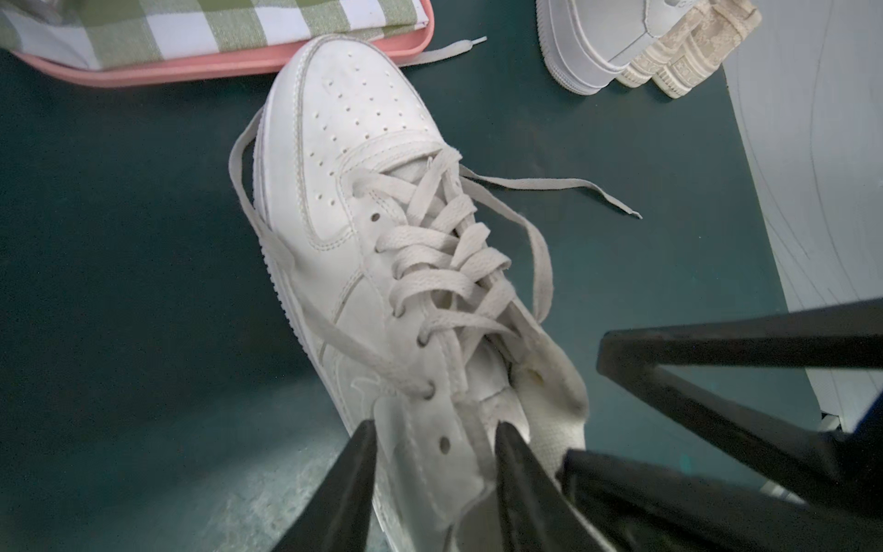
[INFO] jaw alignment to the shoe at (430, 353): left: 0.3cm and up: 2.4cm
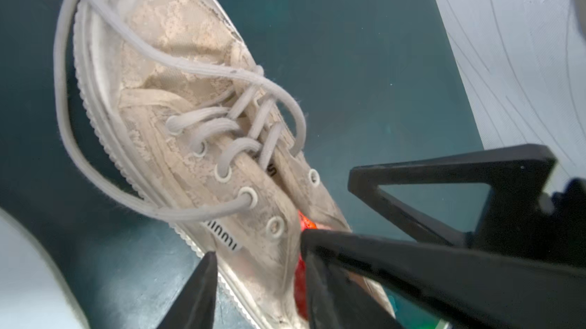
[INFO] jaw alignment to the shoe at (199, 142): left: 3.0cm and up: 3.7cm
